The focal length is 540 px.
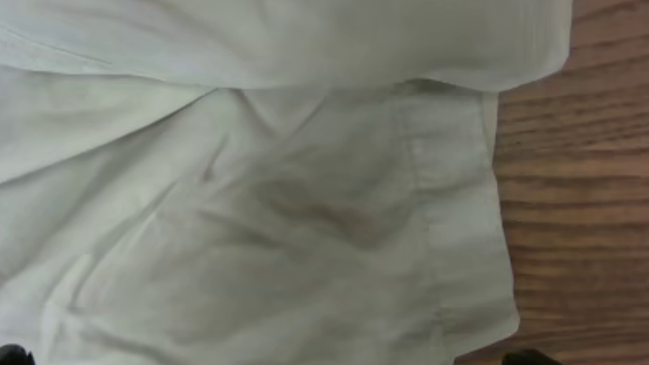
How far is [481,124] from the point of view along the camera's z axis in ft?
0.685

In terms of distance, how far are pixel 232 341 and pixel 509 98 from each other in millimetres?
149

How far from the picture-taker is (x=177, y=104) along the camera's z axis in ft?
0.695

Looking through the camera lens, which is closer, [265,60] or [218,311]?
[265,60]

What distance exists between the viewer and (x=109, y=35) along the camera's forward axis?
20.5 centimetres

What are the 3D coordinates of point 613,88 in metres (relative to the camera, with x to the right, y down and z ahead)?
(0.105, -0.034, 0.207)

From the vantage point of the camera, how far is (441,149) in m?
0.210

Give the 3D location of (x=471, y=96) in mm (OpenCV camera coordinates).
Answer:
(54, -32, 208)

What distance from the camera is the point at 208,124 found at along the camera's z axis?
0.213 metres

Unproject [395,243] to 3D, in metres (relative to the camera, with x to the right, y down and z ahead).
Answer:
(0.028, 0.024, 0.218)

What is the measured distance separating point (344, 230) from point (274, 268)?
1.30 inches

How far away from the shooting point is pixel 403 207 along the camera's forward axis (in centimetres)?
21.5

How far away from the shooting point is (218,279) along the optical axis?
22.4 cm

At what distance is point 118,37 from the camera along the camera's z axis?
0.672 feet

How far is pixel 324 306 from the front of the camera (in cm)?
22.4

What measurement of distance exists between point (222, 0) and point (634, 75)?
155mm

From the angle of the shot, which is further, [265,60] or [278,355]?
[278,355]

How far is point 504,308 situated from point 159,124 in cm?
15.7

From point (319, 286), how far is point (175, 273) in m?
0.061

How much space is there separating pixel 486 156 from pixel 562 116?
0.102 ft
